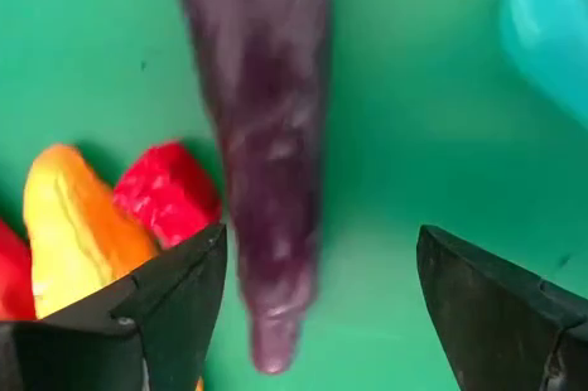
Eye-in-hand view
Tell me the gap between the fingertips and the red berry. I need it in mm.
49 mm

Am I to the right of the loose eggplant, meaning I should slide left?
yes

